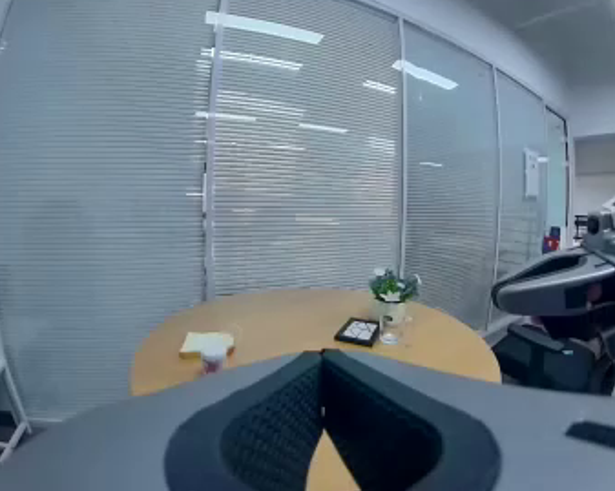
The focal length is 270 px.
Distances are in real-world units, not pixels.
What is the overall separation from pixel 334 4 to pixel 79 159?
156.2cm

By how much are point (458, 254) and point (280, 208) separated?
4.488 feet

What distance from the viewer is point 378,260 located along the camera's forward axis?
1567 mm

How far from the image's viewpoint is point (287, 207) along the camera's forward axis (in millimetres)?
1319

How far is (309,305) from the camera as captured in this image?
3.580 feet

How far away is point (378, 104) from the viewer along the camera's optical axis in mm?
1420

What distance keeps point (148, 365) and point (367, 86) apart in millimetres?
1600

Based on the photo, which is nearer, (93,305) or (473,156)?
(93,305)

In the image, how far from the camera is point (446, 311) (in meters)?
1.894

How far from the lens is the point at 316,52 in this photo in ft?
4.053

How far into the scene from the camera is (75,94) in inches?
34.06

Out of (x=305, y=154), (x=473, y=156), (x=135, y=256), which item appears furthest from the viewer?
(x=473, y=156)

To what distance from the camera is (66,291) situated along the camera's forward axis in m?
0.986

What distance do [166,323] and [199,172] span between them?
2.142ft

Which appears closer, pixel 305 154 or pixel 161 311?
pixel 161 311

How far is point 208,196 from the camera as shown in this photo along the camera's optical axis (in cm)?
116.9

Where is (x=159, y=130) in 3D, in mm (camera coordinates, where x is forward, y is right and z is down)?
(1040, -646, -483)

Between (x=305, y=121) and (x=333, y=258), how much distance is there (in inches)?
28.56

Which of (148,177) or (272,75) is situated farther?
(272,75)

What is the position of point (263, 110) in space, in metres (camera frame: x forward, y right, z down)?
(1.195, -0.213, -0.638)

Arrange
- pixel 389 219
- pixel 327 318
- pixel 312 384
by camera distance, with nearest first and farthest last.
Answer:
pixel 312 384, pixel 327 318, pixel 389 219

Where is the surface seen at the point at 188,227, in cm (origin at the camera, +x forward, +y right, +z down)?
(116.5, -52.6, -7.3)

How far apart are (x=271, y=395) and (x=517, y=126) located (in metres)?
2.964
